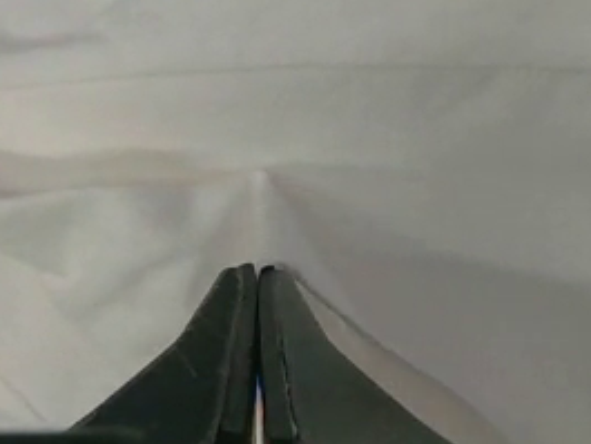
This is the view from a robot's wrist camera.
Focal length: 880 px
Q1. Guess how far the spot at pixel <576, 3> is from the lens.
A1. About 15.4 cm.

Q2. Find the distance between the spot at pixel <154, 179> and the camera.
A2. About 18.4 cm.

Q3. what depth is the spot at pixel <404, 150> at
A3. About 17.1 cm.

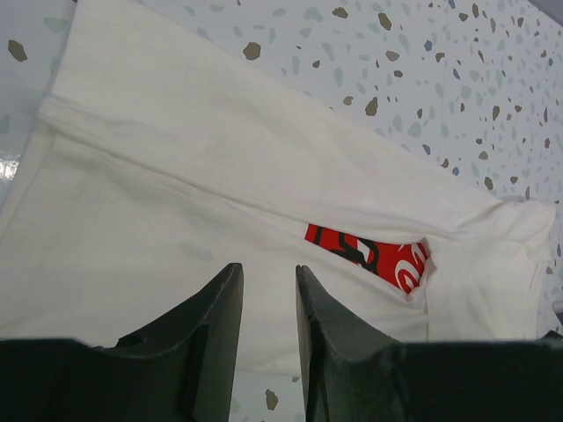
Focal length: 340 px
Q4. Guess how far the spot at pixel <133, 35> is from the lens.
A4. About 25.4 cm.

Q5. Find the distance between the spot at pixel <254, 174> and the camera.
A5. About 29.7 cm.

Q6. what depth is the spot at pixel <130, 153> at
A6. About 25.1 cm.

